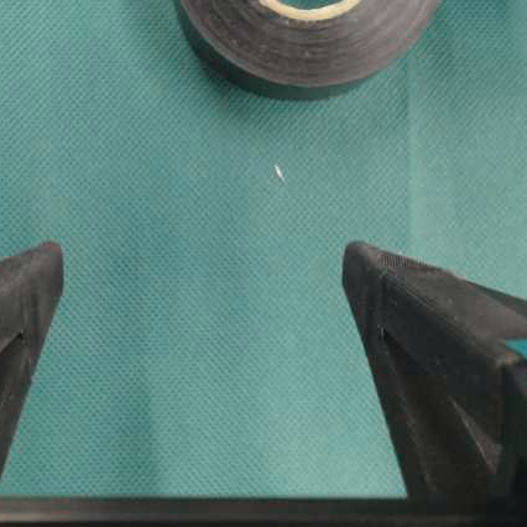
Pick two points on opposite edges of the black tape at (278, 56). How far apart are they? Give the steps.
True span: about 6.3 cm
Opposite edges: (181, 19), (429, 19)
Span in pixels = 429 - 181 = 248 px
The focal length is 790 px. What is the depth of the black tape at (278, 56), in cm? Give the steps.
Distance from the camera = focal length * true span / span in pixels = 790 * 6.3 / 248 = 20.1 cm
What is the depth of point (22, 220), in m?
0.209
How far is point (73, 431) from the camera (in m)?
0.206
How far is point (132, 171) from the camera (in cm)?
21.1
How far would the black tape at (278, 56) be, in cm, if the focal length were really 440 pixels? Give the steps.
Distance from the camera = focal length * true span / span in pixels = 440 * 6.3 / 248 = 11.2 cm
